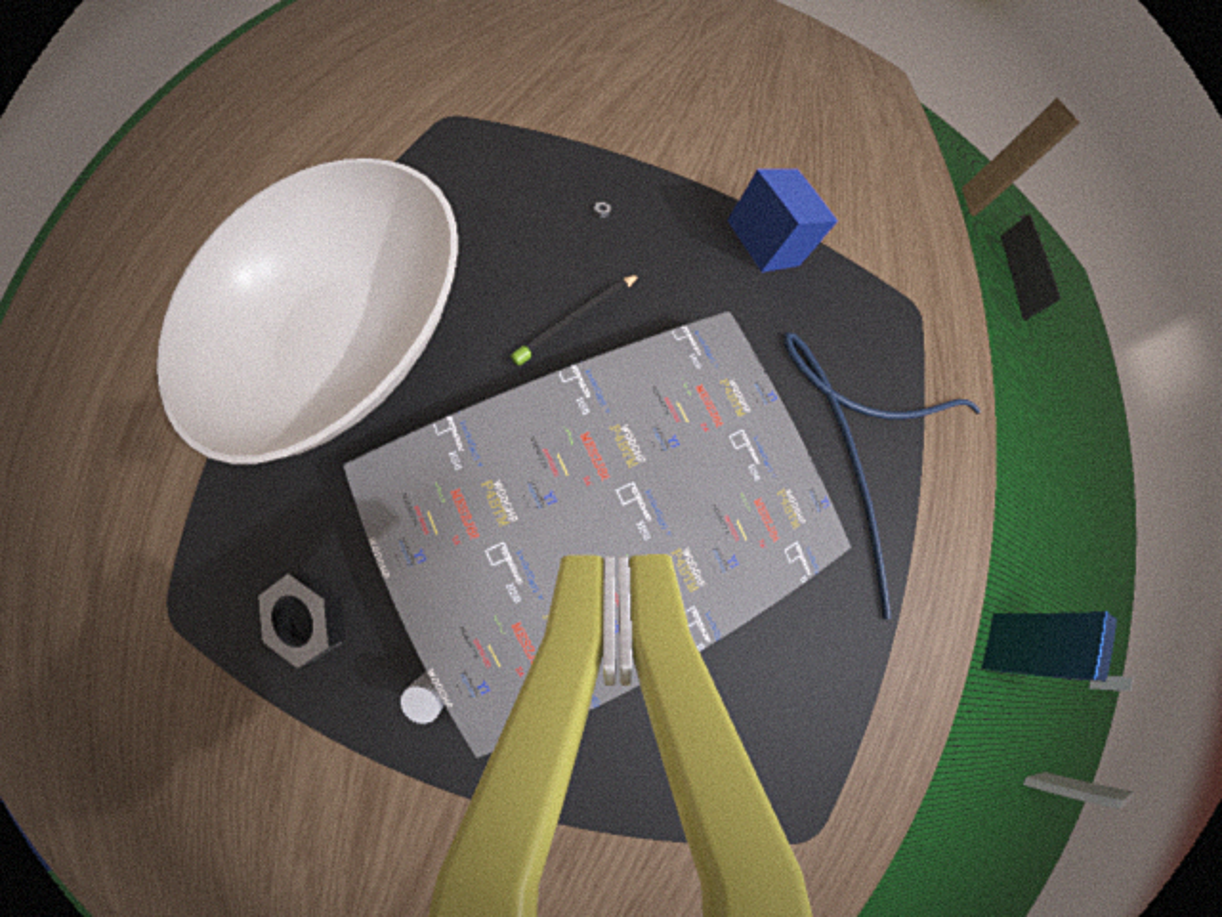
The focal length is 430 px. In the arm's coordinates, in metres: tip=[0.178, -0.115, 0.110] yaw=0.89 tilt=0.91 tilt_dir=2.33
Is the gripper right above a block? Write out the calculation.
Block: pixel (779, 218)
Where the gripper would land if it went straight down: (582, 563)
Gap right in the picture ≈ 0.116 m
Gap up in the picture ≈ 0.194 m
Picture right, in the arm's axes = (cos(yaw), sin(yaw)) = (cos(0.89), sin(0.89)) = (0.629, 0.777)
Picture up, in the arm's axes = (-sin(yaw), cos(yaw)) = (-0.777, 0.629)
Move = gap right · picture right + gap up · picture up = 0.116 · (0.629, 0.777) + 0.194 · (-0.777, 0.629) = (-0.078, 0.212) m
Goal = tip + move = (0.178, -0.115) + (-0.078, 0.212) = (0.100, 0.097) m
Length of the move = √((-0.078)² + 0.212²) = 0.226 m
Lined up (within 0.02 m)? 0.226 ≥ 0.02, so no
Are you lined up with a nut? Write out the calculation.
Nut: pixel (283, 621)
Where the gripper would land if it went straight down: (582, 563)
Gap right in the picture ≈ -0.147 m
Gap up in the picture ≈ -0.038 m
Picture right, in the arm's axes = (cos(yaw), sin(yaw)) = (cos(0.89), sin(0.89)) = (0.629, 0.777)
Picture up, in the arm's axes = (-sin(yaw), cos(yaw)) = (-0.777, 0.629)
Move = gap right · picture right + gap up · picture up = -0.147 · (0.629, 0.777) + (-0.038) · (-0.777, 0.629) = (-0.063, -0.138) m
Goal = tip + move = (0.178, -0.115) + (-0.063, -0.138) = (0.115, -0.253) m
Length of the move = √((-0.063)² + (-0.138)²) = 0.152 m
Lined up (within 0.02 m)? 0.152 ≥ 0.02, so no
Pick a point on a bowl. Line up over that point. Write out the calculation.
Bowl: pixel (306, 310)
Where the gripper would land if it went straight down: (582, 563)
Gap right in the picture ≈ -0.164 m
Gap up in the picture ≈ 0.134 m
Picture right, in the arm's axes = (cos(yaw), sin(yaw)) = (cos(0.89), sin(0.89)) = (0.629, 0.777)
Picture up, in the arm's axes = (-sin(yaw), cos(yaw)) = (-0.777, 0.629)
Move = gap right · picture right + gap up · picture up = -0.164 · (0.629, 0.777) + 0.134 · (-0.777, 0.629) = (-0.207, -0.043) m
Goal = tip + move = (0.178, -0.115) + (-0.207, -0.043) = (-0.029, -0.158) m
Length of the move = √((-0.207)² + (-0.043)²) = 0.211 m
Lined up already (within 0.02 m)? 0.211 ≥ 0.02, so no
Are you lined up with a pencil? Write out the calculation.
Pencil: pixel (569, 319)
Where the gripper would land if it went straight down: (582, 563)
Gap right in the picture ≈ -0.005 m
Gap up in the picture ≈ 0.124 m
Picture right, in the arm's axes = (cos(yaw), sin(yaw)) = (cos(0.89), sin(0.89)) = (0.629, 0.777)
Picture up, in the arm's axes = (-sin(yaw), cos(yaw)) = (-0.777, 0.629)
Move = gap right · picture right + gap up · picture up = -0.005 · (0.629, 0.777) + 0.124 · (-0.777, 0.629) = (-0.099, 0.074) m
Goal = tip + move = (0.178, -0.115) + (-0.099, 0.074) = (0.079, -0.041) m
Length of the move = √((-0.099)² + 0.074²) = 0.124 m
Lined up (within 0.02 m)? 0.124 ≥ 0.02, so no
